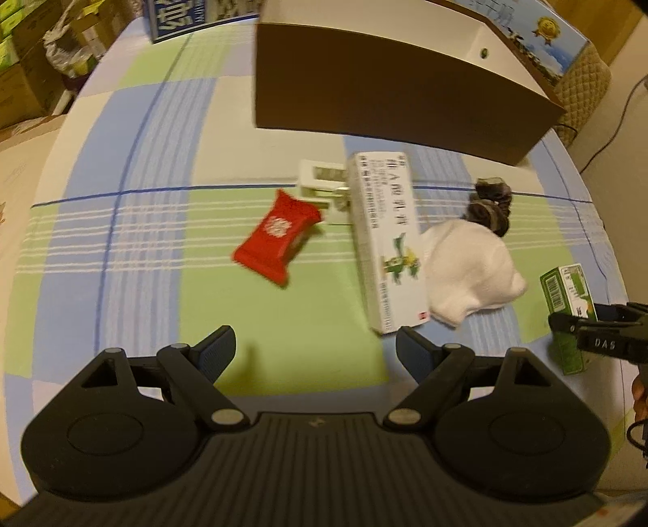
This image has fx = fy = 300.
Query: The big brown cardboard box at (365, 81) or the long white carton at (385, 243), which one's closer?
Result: long white carton
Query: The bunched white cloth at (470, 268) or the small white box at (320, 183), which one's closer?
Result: bunched white cloth
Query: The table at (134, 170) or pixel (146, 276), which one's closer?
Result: pixel (146, 276)
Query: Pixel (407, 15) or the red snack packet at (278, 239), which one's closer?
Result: red snack packet at (278, 239)
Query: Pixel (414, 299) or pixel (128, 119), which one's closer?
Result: pixel (414, 299)
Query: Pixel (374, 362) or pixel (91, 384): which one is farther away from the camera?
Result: pixel (374, 362)
